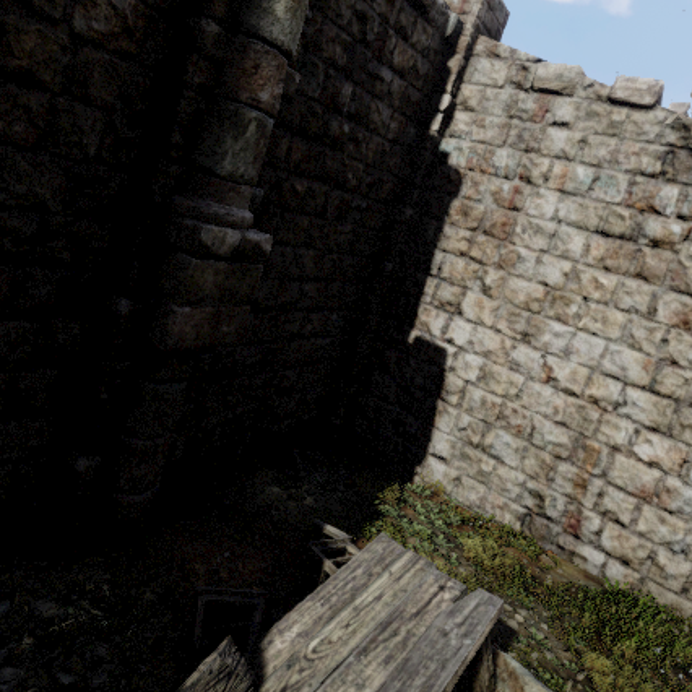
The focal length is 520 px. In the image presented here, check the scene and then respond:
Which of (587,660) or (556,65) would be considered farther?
(556,65)

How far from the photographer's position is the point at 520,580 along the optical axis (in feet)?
22.9

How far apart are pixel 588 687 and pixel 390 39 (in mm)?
8061

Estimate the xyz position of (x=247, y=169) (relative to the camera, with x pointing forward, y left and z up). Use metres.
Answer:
(4.94, 0.97, 1.75)

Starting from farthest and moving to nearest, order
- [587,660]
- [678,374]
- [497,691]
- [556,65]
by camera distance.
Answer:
[556,65] → [678,374] → [587,660] → [497,691]

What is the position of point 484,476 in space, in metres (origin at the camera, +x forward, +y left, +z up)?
(8.64, -2.22, -2.02)

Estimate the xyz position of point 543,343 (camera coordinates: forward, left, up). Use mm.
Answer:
(7993, -3017, 84)

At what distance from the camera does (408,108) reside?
7.98 metres

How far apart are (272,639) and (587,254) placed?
20.9 ft

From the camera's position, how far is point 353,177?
7.55 meters

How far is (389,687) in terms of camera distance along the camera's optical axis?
408 centimetres

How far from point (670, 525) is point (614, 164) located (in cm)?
505

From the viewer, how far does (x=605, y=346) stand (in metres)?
7.56

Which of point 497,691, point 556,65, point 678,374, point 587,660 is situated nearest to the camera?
point 497,691

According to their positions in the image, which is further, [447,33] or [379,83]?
[447,33]

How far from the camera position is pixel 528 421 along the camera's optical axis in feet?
26.9

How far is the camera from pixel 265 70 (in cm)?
468

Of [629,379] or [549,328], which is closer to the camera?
[629,379]

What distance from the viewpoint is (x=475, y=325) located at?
852 centimetres

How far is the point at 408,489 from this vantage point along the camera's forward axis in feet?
28.9

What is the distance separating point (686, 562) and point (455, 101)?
7.59 metres

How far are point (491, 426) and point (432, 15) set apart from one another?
654 centimetres

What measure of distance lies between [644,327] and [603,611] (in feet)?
11.9
